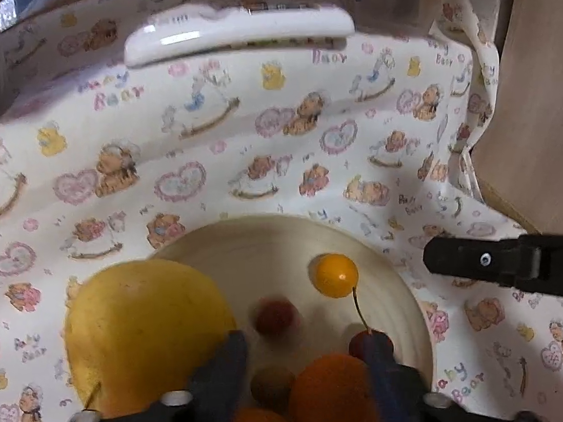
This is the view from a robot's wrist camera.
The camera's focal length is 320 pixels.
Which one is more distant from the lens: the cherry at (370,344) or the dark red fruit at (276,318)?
the dark red fruit
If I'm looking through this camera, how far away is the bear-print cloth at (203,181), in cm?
20.6 centimetres
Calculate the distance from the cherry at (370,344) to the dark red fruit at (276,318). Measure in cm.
9.0 centimetres
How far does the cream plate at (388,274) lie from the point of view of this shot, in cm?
19.8 centimetres
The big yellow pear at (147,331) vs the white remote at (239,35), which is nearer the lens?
the big yellow pear
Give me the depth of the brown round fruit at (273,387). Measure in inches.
6.5 inches
